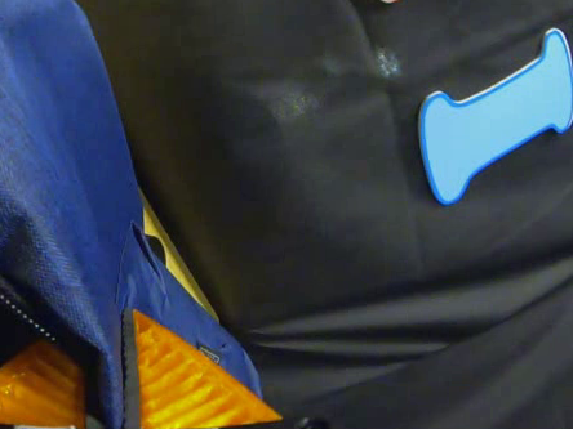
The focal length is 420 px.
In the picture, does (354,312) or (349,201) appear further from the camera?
(354,312)

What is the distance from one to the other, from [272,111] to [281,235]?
178mm

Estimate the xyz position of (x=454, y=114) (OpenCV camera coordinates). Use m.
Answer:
(0.216, -0.120, 0.468)

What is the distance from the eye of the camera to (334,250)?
55.2 cm

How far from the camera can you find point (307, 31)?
0.395 m

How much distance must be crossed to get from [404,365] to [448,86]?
0.585 m

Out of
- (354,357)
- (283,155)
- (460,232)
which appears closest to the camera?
(283,155)

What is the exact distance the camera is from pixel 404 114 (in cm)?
46.0

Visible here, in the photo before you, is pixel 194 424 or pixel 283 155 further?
pixel 283 155

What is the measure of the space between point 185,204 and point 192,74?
0.583ft

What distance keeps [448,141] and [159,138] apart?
352mm

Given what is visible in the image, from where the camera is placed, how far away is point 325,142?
0.466 m

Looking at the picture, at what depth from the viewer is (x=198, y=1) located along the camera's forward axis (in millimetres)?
362

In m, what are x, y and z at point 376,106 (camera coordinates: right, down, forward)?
(0.107, -0.129, 0.451)

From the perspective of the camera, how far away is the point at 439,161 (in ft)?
1.642

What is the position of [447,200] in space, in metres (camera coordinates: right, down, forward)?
(0.222, -0.011, 0.536)

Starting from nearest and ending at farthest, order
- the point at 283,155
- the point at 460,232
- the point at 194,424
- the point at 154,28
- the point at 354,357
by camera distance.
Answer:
the point at 194,424
the point at 154,28
the point at 283,155
the point at 460,232
the point at 354,357

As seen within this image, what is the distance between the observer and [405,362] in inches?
29.81

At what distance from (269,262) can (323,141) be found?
0.193 metres

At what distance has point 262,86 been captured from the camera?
1.384 feet

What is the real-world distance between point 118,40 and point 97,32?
2.6 centimetres

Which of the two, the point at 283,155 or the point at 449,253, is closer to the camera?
the point at 283,155

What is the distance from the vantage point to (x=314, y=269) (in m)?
0.566
